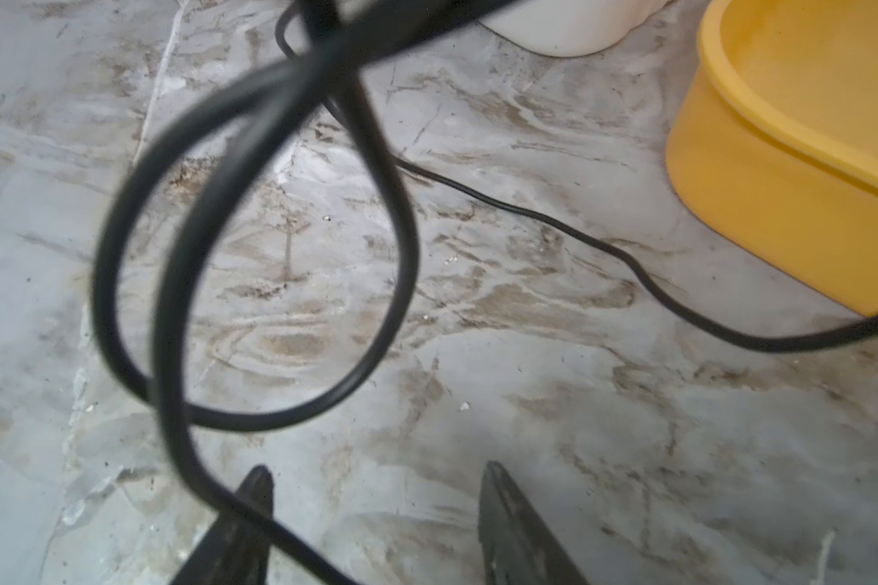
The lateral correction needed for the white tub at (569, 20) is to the right.
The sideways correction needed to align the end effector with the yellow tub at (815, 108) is 0.21 meters right.
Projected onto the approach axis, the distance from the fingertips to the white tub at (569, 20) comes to 0.18 meters.
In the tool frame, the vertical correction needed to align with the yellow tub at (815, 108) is 0.05 meters up.
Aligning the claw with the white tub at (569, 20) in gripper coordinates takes 0.10 meters right and 0.08 meters up.
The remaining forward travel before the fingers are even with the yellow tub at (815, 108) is 0.15 meters.
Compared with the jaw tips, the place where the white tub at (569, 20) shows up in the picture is higher.
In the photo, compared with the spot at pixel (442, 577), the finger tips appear higher.
